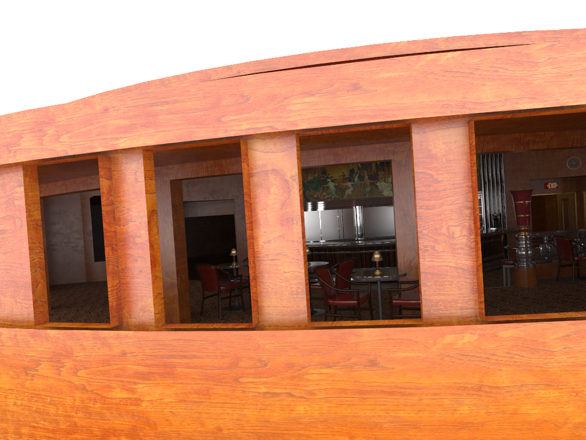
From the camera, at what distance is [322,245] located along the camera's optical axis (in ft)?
42.8

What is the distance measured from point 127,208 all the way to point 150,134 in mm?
728

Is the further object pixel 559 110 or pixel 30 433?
pixel 30 433

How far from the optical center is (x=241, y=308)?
8.14m

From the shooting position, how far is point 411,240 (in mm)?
6207

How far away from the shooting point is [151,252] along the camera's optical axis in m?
4.11

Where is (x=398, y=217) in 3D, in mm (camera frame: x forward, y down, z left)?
(6215, -111, -1286)

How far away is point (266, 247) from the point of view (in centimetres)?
399

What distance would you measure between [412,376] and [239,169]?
3.87 meters

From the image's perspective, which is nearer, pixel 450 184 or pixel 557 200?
pixel 450 184

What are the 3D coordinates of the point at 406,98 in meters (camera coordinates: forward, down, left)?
(3.55, -0.90, -0.79)

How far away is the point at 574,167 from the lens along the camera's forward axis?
14.9 metres

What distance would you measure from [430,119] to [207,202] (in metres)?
12.6

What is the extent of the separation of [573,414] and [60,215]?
13197mm

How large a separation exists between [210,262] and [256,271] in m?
19.3

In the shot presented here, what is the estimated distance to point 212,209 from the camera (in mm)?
15769

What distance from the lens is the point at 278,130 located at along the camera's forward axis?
146 inches

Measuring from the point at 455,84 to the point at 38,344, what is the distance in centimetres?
401

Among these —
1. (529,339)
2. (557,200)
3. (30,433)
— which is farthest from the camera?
(557,200)

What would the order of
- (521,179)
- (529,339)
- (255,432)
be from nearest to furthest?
(529,339)
(255,432)
(521,179)

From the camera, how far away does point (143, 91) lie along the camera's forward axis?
3.97 m

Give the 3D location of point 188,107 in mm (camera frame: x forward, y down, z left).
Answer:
(3878, -909, 798)
